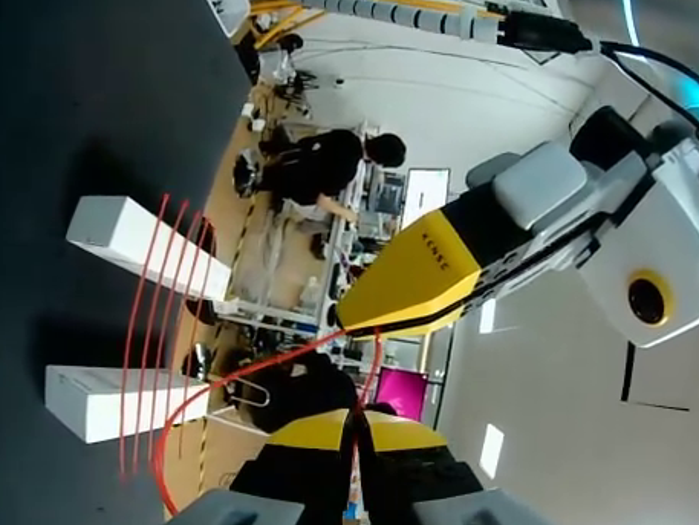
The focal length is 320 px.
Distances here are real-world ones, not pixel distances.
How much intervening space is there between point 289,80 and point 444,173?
150.0 centimetres

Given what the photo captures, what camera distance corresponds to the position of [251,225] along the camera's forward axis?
241.4 cm

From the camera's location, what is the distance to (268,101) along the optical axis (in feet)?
7.289

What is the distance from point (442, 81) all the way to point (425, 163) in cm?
137.3

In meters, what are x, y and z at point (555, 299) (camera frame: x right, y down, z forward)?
(1.897, 0.326, 2.516)

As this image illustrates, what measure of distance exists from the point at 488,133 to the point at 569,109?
93.1 centimetres

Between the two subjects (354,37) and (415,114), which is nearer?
(354,37)

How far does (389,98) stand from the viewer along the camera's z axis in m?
2.767

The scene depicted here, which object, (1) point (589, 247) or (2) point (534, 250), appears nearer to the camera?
(2) point (534, 250)

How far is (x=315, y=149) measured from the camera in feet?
5.887

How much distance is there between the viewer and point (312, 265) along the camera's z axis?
13.967ft

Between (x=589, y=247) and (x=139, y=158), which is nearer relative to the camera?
(x=589, y=247)

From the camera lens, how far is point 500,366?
3.595m

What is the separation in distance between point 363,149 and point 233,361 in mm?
1854

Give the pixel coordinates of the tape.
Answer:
(161,440)

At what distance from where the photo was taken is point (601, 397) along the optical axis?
1.484 m

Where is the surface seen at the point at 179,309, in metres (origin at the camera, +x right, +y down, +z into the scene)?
(-0.322, 0.088, 0.547)

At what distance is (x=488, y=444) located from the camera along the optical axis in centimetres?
320.8
